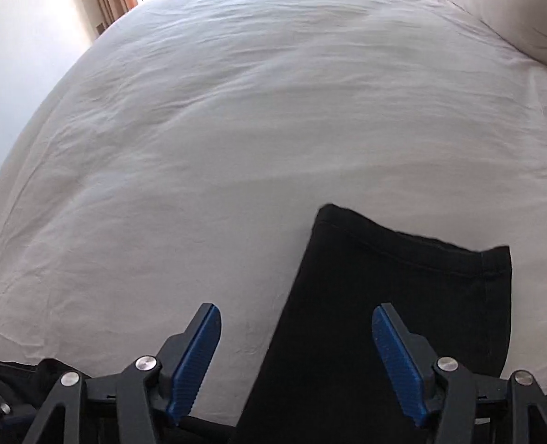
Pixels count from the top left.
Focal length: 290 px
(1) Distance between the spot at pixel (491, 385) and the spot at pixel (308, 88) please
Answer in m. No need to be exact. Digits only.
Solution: 0.31
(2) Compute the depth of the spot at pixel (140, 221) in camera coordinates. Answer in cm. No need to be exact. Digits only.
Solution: 22
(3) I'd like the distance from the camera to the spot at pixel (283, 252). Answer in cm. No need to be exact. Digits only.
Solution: 19
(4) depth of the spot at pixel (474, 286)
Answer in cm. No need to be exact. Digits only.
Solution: 16
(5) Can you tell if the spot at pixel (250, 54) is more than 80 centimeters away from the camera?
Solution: no
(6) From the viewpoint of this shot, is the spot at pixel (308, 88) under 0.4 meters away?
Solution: yes
